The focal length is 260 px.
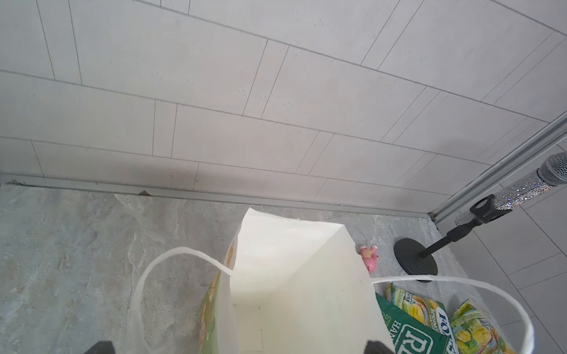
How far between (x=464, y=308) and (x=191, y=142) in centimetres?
72.5

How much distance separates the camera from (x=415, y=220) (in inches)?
34.93

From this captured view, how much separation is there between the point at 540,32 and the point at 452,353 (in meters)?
0.584

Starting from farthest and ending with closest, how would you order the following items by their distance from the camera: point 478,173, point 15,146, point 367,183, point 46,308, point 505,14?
point 478,173 > point 367,183 > point 505,14 > point 15,146 > point 46,308

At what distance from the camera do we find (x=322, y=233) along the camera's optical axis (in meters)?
0.354

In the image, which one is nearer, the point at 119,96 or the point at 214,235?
the point at 119,96

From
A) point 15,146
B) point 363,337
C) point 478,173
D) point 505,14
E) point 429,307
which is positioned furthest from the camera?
point 478,173

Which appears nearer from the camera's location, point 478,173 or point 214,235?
point 214,235

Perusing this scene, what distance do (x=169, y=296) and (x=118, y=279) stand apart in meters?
0.091

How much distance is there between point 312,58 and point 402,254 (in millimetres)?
527

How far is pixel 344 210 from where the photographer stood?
2.523 feet

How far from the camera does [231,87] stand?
467 millimetres

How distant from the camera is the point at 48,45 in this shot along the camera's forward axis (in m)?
0.338

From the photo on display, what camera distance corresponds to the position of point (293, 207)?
691 millimetres

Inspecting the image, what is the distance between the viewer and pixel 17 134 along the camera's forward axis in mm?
397

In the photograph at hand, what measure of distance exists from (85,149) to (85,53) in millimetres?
179

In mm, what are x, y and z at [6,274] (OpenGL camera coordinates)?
(-424, -137, -320)

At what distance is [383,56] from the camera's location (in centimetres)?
51.4

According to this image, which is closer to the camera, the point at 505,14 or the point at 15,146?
the point at 15,146

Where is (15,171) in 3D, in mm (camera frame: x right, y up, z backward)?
(-527, 13, -433)

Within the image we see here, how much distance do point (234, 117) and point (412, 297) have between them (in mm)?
535

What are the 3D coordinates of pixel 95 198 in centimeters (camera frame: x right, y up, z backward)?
(-37.4, -3.9, -46.2)

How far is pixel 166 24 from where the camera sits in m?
0.373
